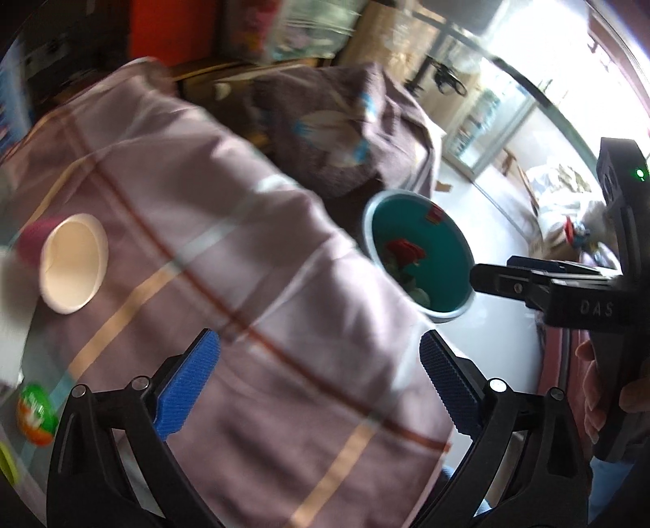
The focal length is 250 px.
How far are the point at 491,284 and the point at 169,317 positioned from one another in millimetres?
223

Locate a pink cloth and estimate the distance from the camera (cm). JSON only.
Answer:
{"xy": [228, 252], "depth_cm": 19.9}

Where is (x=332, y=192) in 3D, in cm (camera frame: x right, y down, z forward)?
(2.5, -11.7, 39.8)

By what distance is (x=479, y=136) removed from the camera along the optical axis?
1.297 meters

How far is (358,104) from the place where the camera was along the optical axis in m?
0.344

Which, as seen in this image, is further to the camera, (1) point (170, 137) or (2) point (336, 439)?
(1) point (170, 137)

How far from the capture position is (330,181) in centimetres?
37.4

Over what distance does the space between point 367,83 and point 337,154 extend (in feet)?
0.546

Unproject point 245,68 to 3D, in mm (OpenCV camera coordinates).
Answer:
(-163, -444, 420)

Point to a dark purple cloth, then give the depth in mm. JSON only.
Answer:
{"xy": [345, 134], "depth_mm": 348}

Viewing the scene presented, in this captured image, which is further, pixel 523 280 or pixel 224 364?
pixel 224 364

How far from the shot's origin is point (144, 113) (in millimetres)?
212

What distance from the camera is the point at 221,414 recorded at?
13.9 centimetres

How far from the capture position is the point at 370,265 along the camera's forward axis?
0.237 metres

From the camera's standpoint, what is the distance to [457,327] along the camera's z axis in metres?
0.834

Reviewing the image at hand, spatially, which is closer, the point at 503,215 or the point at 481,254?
the point at 481,254

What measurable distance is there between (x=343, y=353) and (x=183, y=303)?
127 millimetres

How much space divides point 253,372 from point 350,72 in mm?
568

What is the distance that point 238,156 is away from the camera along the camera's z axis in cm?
22.4

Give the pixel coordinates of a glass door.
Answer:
(499, 118)
